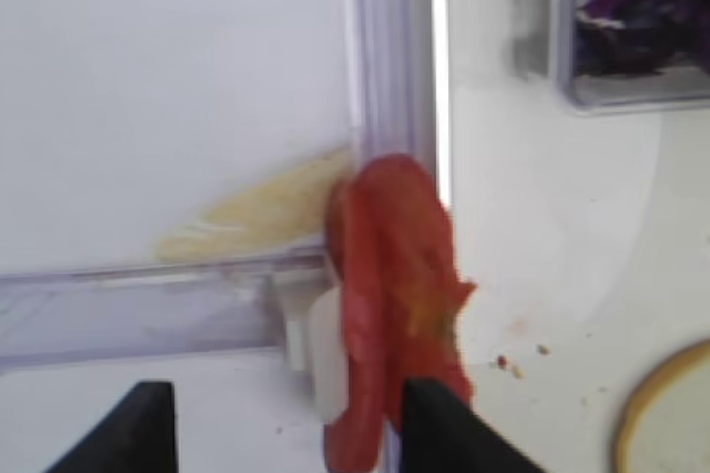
Q1. I'd like the distance from the camera to the tomato slices at (395, 303). Answer in cm. Answer in a sentence.
A1. The distance between the lens and the tomato slices at (395, 303) is 22.3 centimetres.

Q2. Please report the left/right offset of the tomato slices at (395, 303) from the gripper. Answer in cm. Answer in a sentence.
A2. To be in line with the tomato slices at (395, 303), the fingertips should slide 3.3 centimetres right.

